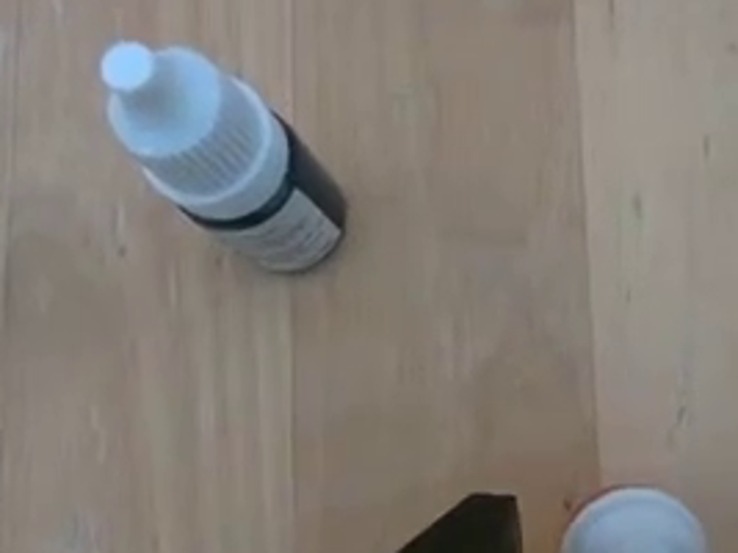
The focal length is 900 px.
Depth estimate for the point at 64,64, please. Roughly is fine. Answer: The distance between the lens and the point at 64,64 is 17 cm.
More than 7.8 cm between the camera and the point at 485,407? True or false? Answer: True.
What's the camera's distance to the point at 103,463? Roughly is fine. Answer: In camera coordinates, the point at 103,463 has a depth of 15 cm.
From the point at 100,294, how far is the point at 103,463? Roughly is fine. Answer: The segment joining the point at 100,294 and the point at 103,463 has a length of 3 cm.
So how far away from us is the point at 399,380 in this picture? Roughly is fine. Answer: Relative to the camera, the point at 399,380 sits at a depth of 14 cm.
